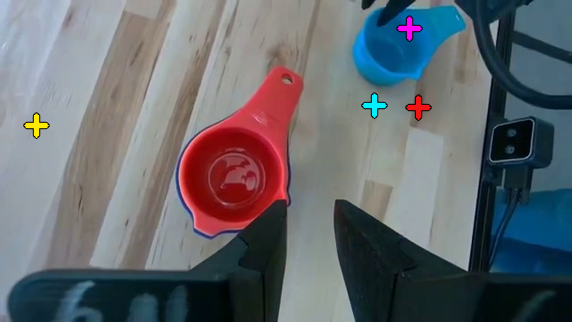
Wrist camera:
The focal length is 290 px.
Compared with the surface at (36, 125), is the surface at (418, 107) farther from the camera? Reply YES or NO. YES
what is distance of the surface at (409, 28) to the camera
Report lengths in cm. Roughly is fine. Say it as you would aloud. twenty-nine centimetres
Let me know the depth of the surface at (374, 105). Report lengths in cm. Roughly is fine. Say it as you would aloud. thirty-one centimetres
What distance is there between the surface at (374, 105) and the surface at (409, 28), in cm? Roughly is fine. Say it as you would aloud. eight centimetres
